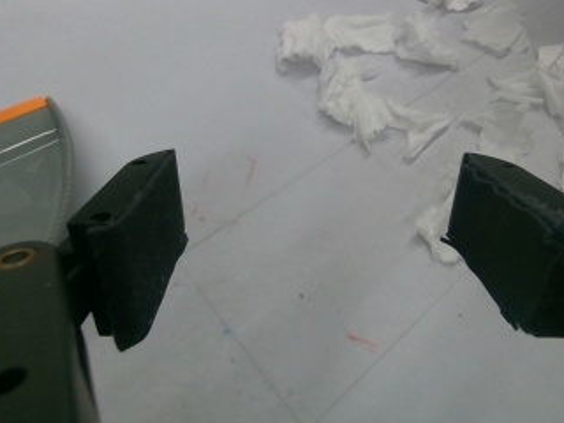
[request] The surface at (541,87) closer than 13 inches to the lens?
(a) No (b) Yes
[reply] b
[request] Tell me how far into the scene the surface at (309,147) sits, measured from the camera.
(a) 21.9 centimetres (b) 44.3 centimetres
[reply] a
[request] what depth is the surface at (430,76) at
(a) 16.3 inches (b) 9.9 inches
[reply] b
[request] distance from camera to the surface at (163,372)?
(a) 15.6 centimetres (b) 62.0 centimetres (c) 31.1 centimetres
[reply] a
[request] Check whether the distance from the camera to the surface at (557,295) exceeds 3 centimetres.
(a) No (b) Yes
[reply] b
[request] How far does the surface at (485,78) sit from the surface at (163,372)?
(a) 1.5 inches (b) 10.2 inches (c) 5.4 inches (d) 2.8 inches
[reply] b
